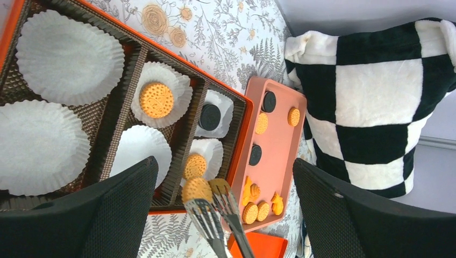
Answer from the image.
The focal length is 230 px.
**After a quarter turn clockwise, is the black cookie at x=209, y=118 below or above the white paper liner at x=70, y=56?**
below

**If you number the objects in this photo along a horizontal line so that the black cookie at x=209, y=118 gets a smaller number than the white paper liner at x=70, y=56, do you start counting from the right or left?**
right

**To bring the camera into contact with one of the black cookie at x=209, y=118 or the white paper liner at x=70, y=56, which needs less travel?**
the white paper liner

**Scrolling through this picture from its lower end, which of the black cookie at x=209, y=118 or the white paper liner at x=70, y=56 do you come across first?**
the black cookie

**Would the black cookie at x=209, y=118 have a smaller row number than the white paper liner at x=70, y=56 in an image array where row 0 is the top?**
no

